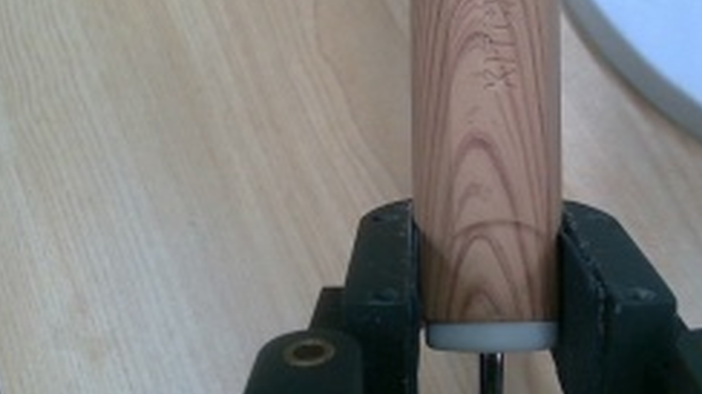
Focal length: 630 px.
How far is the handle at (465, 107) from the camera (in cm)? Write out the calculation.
Physical size ≈ 2.3 cm
Opposite edges: (412, 107), (559, 107)
Size in pixels = 559 − 412 = 147 px
Depth = focal length × physical size ÷ size in pixels = 630 × 2.3 ÷ 147 = 9.9 cm
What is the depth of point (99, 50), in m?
0.183
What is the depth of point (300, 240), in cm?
16.0
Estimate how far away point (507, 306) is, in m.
0.093
